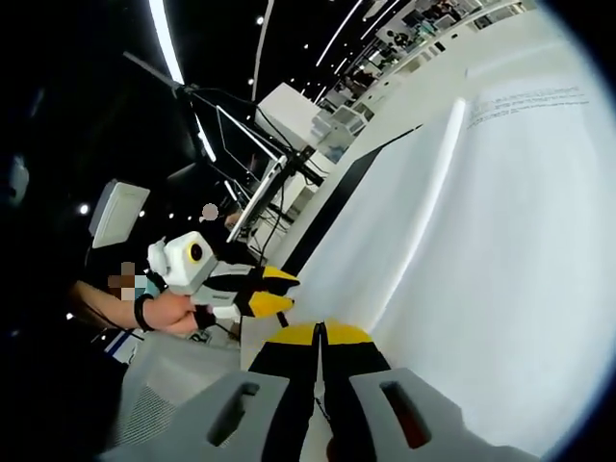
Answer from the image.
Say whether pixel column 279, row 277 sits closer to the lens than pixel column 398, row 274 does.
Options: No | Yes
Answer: No
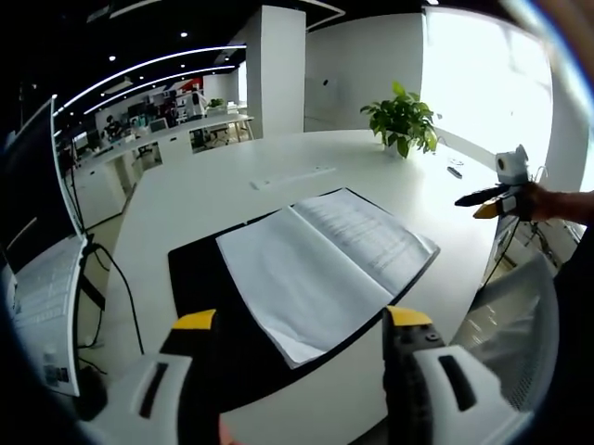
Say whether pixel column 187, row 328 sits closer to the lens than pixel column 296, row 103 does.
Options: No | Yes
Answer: Yes
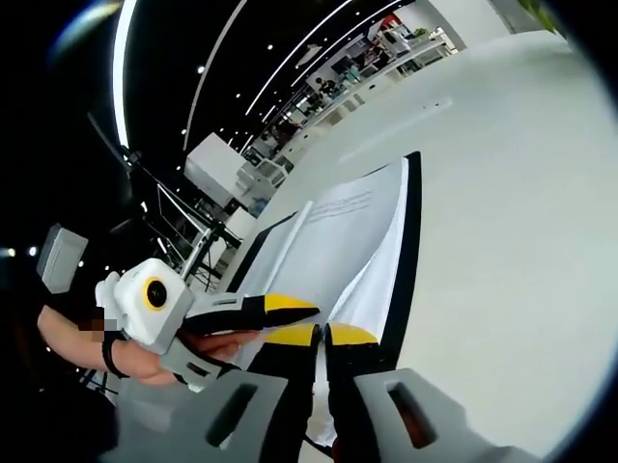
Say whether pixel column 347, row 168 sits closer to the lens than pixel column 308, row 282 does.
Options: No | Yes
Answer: No
